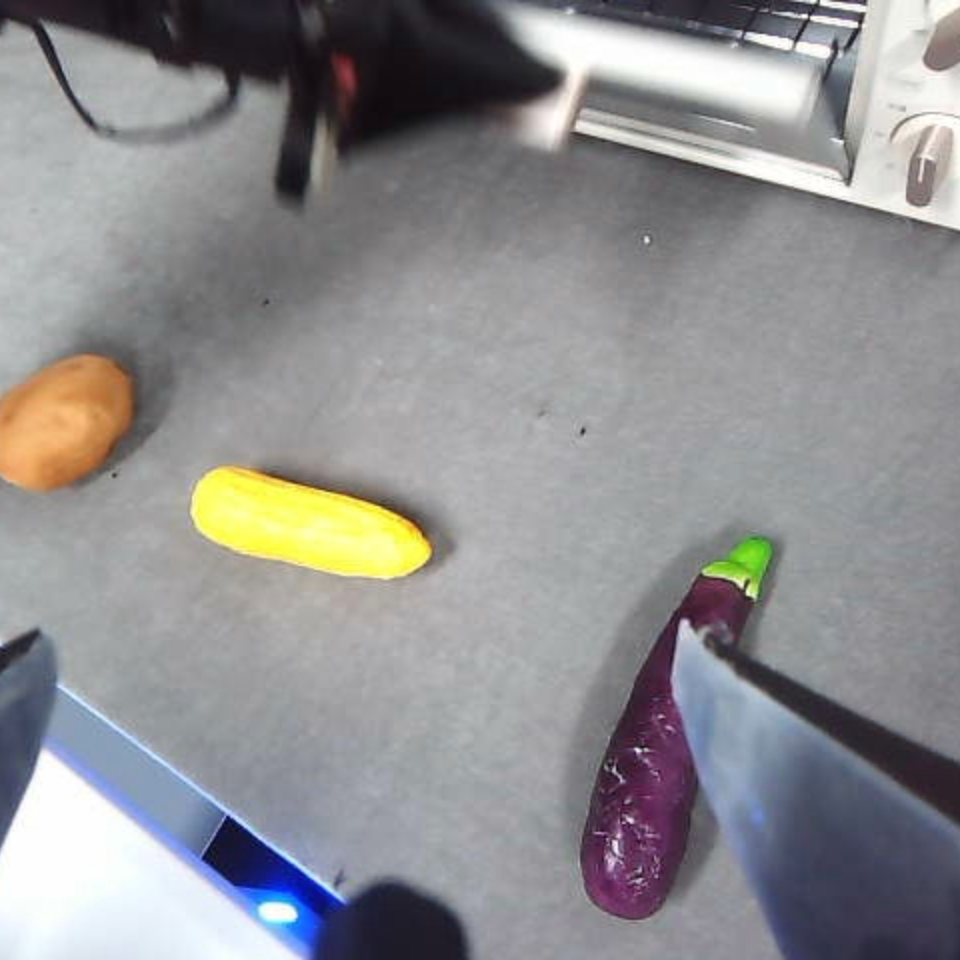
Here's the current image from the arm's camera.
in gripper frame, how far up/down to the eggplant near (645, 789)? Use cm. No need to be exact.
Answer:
18 centimeters down
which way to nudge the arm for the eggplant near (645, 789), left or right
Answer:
right
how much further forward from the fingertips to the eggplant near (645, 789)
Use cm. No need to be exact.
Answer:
19 centimeters
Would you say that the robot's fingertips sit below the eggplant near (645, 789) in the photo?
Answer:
no
